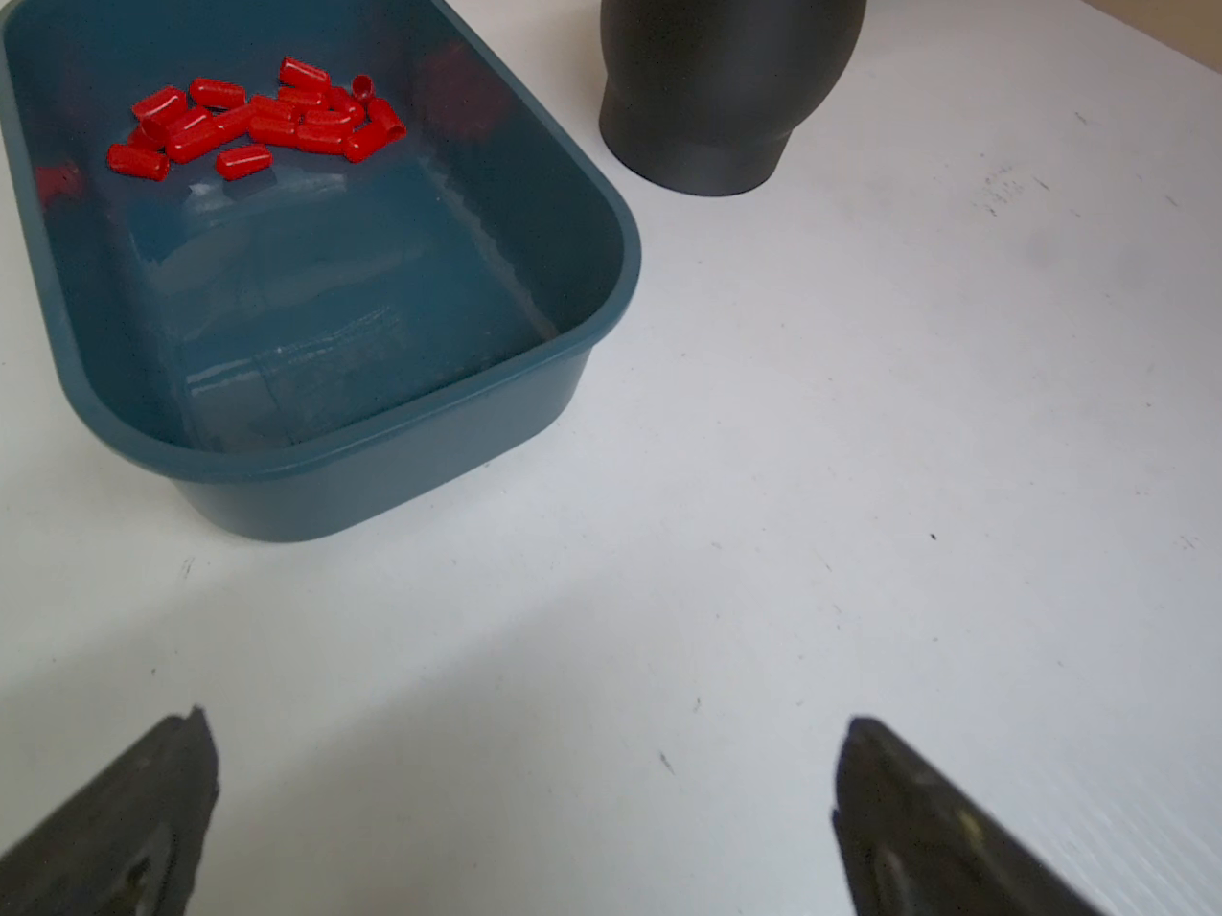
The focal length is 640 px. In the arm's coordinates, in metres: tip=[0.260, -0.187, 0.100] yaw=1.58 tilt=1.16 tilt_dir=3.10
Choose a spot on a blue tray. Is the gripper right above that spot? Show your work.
Blue tray: at (317, 331)
Where the gripper would land: (483, 835)
Error right in the image: about -0.071 m
Error up in the image: about 0.153 m
Image right, in the arm's axes = (cos(yaw), sin(yaw)) = (cos(1.58), sin(1.58)) = (-0.009, 1.000)
Image up, in the arm's axes = (-sin(yaw), cos(yaw)) = (-1.000, -0.009)
Move = error right * image right + error up * image up = -0.071 * (-0.009, 1.000) + 0.153 * (-1.000, -0.009) = (-0.152, -0.072) m
New position = tip + move = (0.260, -0.187) + (-0.152, -0.072) = (0.108, -0.259) m
Distance to move = sqrt((-0.152)^2 + (-0.072)^2) = 0.168 m
Lined up (within 0.02 m)? 0.168 >= 0.02, so no
